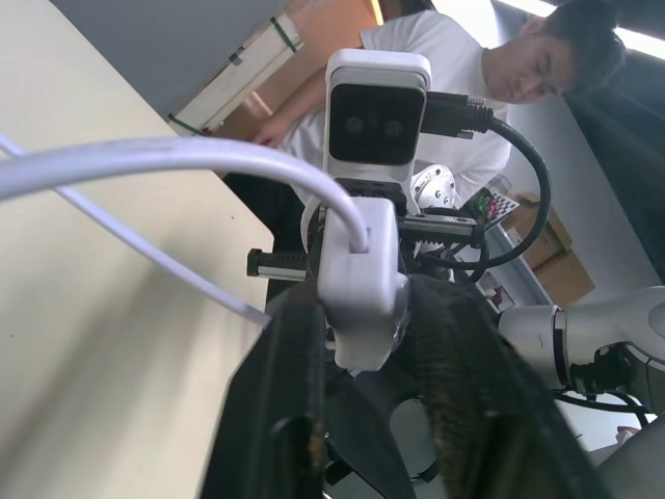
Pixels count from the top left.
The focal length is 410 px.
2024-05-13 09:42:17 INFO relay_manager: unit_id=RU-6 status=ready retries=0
Prompt: Between point (89,370) and the spot at pixel (360,272), how far is it?
Response: ~23.6 cm

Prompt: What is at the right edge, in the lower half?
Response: It is part of a white robot arm.

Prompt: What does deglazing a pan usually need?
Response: a liquid such as wine or stock

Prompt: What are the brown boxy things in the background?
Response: cardboard boxes

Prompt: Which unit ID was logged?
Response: The logged unit ID is RU-6.

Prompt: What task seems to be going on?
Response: gripping a white plug-like block with a cable

